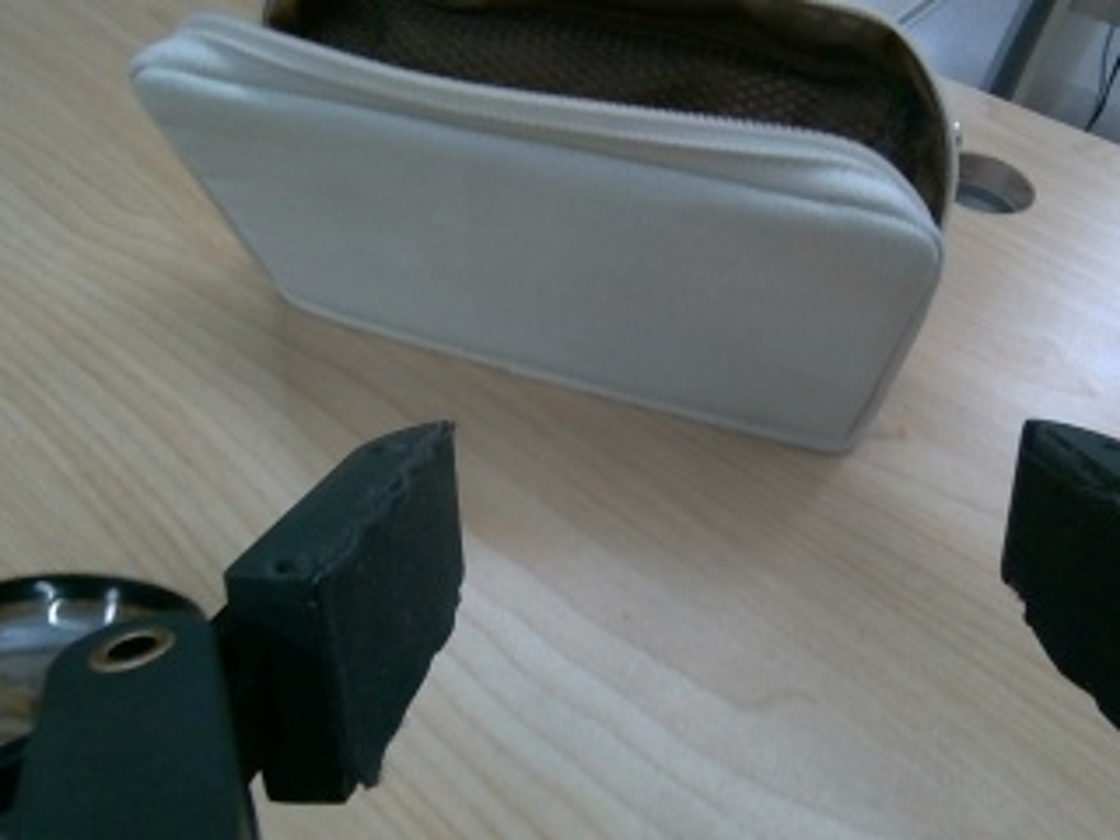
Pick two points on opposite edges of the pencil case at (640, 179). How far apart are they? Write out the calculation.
Real size ≈ 19.4 cm
Edge pixels: (144, 51), (940, 257)
Size in the image = √((940 - 144)² + (257 - 51)²) = 822 px
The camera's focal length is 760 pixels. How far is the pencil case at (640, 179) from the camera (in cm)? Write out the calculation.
Distance from the camera = focal length · real size / size in the image = 760 · 19.4 / 822 = 17.9 cm
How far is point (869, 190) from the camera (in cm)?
15.9
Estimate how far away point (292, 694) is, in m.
0.066
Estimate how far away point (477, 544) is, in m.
0.213
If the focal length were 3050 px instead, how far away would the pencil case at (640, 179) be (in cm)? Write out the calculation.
Distance from the camera = focal length · real size / size in the image = 3050 · 19.4 / 822 = 72.0 cm
